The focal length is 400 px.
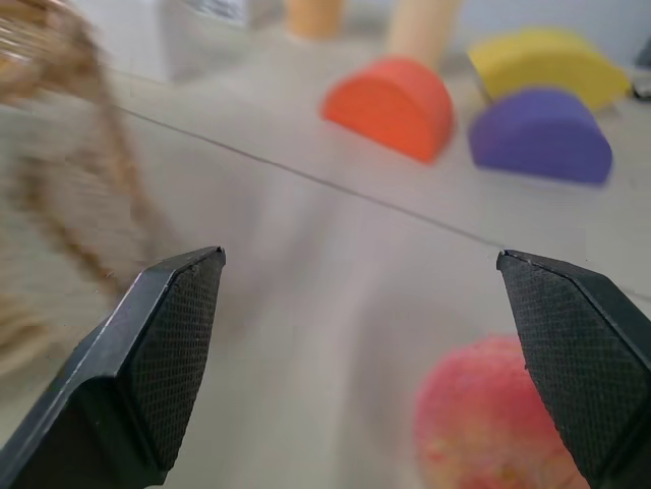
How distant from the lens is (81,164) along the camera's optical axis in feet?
0.451

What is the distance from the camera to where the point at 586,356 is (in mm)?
68

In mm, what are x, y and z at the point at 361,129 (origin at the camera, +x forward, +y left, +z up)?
(305, -31, 86)

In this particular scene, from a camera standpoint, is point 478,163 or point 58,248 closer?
point 58,248

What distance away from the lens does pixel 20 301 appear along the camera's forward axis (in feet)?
0.439

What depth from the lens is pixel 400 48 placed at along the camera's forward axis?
382mm

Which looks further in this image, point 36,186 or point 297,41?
point 297,41

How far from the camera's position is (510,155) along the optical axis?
293 millimetres

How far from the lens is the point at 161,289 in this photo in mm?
69

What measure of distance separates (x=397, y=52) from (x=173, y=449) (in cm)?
39.6

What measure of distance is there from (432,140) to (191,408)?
0.256m

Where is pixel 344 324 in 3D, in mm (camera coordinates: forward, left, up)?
(184, -11, -37)

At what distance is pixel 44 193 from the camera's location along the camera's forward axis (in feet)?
0.403

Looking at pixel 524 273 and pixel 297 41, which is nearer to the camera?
pixel 524 273

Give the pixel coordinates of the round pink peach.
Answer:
(498, 418)

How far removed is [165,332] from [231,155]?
0.217m

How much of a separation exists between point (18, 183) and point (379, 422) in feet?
0.475

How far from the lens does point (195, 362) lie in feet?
0.263
